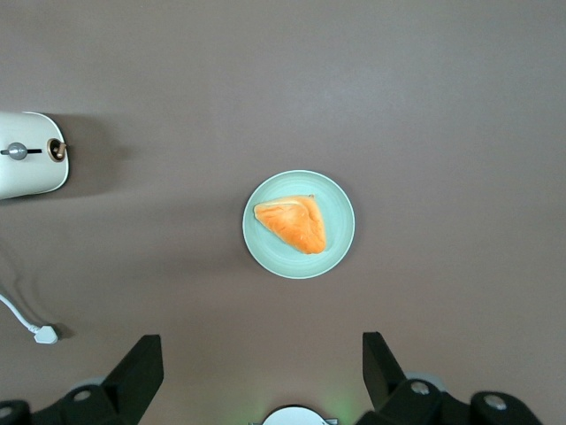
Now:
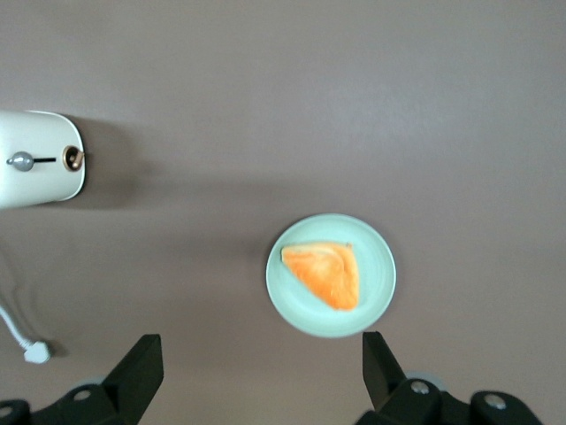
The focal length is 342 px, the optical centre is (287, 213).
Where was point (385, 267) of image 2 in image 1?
[344, 211]
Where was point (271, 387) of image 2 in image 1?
[261, 333]
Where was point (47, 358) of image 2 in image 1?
[55, 339]
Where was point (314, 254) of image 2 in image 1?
[282, 206]
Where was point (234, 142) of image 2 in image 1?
[200, 119]
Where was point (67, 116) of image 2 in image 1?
[45, 114]
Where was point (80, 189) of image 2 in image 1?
[65, 178]
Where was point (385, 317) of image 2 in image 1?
[351, 255]
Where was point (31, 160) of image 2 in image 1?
[25, 150]
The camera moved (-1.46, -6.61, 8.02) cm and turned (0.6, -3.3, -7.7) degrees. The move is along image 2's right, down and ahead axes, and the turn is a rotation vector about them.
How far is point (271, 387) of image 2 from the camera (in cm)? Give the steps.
In image 1: (261, 333)
Lens distortion: small
Corrected for the turn = (261, 333) rotated by (-0.6, 3.3, 7.7) degrees = (265, 333)
Disparity in y = 333 − 387 = -54 px
Pixels from centre = 333 − 213 = 120 px
Depth = (focal length × move down − pixels from centre × move ahead) / disparity = (342 × (-6.61) − 120 × 8.02) / (-54) = (-2260.62 − 962.4) / (-54) = -3223.02 / (-54) = 59.7 cm
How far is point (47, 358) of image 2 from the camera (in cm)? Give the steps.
In image 1: (55, 339)
Lens distortion: small
Corrected for the turn = (55, 339) rotated by (-0.6, 3.3, 7.7) degrees = (68, 308)
Disparity in y = 308 − 358 = -50 px
Pixels from centre = 308 − 213 = 95 px
Depth = (focal length × move down − pixels from centre × move ahead) / disparity = (342 × (-6.61) − 95 × 8.02) / (-50) = (-2260.62 − 761.9) / (-50) = -3022.52 / (-50) = 60.5 cm
